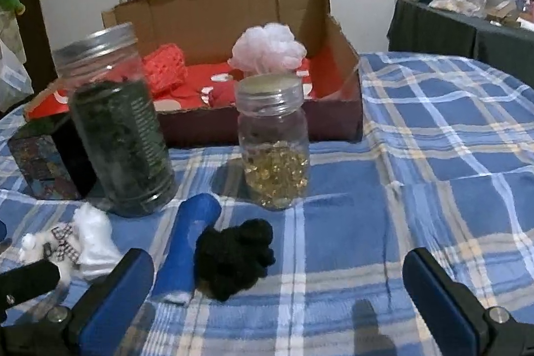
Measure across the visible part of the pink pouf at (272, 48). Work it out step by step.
Real size ≈ 9.1 cm
Edges: (231, 52), (304, 46)
Size in the image = sqrt((304 - 231)^2 + (52 - 46)^2) = 73 px
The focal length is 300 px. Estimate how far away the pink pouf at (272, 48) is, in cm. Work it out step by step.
Depth = focal length * real size / size in the image = 300 * 9.1 / 73 = 37.4 cm
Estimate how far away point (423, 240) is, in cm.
15.7
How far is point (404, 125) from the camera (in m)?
0.268
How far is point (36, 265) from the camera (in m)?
0.114
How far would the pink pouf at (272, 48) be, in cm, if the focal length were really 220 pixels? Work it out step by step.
Depth = focal length * real size / size in the image = 220 * 9.1 / 73 = 27.4 cm
